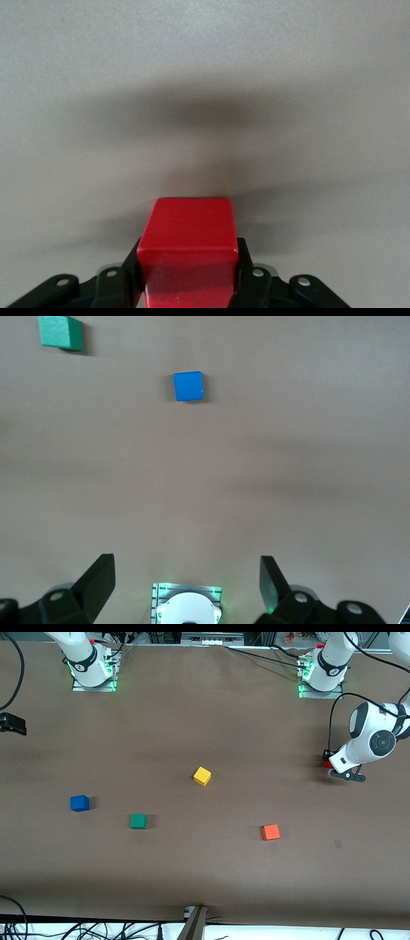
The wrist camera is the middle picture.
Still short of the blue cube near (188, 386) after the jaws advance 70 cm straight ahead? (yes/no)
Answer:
No
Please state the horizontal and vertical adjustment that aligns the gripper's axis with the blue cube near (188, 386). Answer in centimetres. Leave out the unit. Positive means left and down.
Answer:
1.9, -18.0
